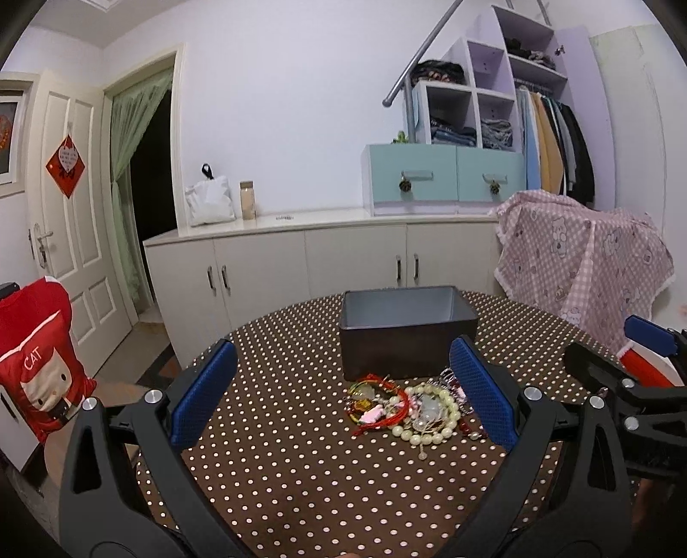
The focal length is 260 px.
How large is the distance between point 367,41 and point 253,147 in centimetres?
87.4

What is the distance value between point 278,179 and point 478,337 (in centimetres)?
124.4

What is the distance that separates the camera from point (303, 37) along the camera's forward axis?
1.068m

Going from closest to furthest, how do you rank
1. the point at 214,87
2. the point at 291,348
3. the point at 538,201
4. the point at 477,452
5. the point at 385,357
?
the point at 477,452 → the point at 385,357 → the point at 291,348 → the point at 538,201 → the point at 214,87

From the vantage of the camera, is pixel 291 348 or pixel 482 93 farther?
pixel 482 93

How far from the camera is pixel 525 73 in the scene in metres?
0.895

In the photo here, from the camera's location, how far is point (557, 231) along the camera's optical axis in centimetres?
66.6

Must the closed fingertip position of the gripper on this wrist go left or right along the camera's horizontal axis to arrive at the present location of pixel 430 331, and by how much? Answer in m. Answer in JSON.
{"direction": "right", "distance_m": 0.080}

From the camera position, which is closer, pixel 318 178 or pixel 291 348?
pixel 291 348

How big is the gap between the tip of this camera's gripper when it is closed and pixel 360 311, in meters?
0.204

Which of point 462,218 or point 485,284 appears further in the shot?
point 485,284

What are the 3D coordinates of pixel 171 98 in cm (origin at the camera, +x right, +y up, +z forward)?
(-106.4, 102.6, 113.8)

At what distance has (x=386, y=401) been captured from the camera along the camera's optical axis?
0.225 meters

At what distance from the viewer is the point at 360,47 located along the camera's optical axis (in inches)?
43.01

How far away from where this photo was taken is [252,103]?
46.51 inches

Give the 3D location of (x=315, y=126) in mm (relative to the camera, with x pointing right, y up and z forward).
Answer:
(-149, 709, 1227)

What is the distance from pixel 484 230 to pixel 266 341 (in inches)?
36.62

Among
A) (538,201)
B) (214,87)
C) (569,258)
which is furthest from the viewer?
(214,87)

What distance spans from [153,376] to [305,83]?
6.000 ft

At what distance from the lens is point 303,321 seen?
392 millimetres

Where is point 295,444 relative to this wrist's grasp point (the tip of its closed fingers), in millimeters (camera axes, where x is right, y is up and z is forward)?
(-41, -115, 53)

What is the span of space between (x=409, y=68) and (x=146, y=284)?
242.8 cm

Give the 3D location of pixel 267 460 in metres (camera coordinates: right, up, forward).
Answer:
(-0.062, -0.156, 0.165)

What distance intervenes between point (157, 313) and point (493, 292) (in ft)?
7.847

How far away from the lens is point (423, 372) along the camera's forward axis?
0.254 meters

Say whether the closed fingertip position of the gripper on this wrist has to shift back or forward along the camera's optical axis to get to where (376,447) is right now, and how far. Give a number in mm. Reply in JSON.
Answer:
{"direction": "forward", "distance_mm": 46}

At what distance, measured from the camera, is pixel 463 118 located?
3.346ft
